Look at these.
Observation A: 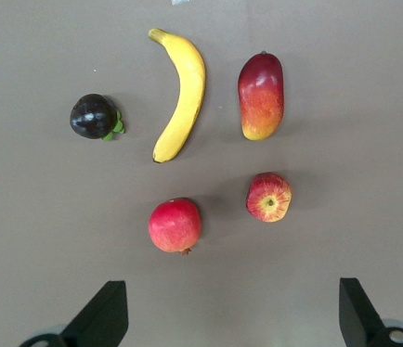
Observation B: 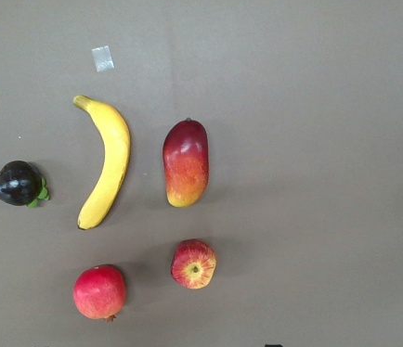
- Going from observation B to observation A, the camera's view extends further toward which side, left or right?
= left
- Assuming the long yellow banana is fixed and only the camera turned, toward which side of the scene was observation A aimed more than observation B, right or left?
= left
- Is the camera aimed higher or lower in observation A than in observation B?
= lower
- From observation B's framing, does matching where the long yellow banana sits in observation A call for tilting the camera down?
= yes
